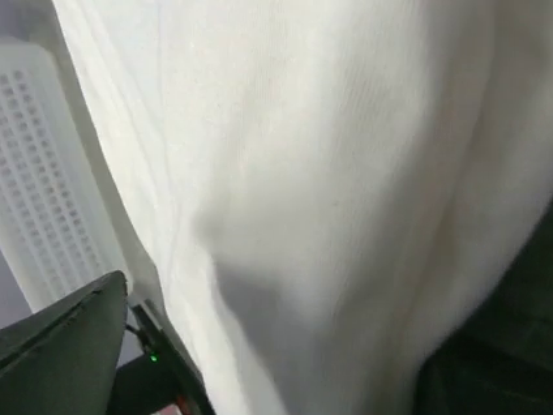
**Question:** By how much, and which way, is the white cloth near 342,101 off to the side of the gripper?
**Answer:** Approximately 1.9 cm right.

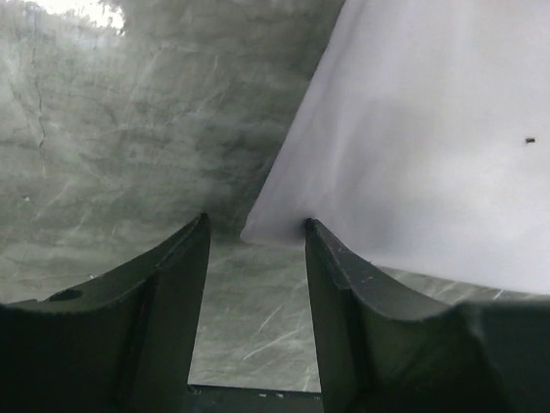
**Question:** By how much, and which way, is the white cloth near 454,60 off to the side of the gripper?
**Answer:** Approximately 6.6 cm right.

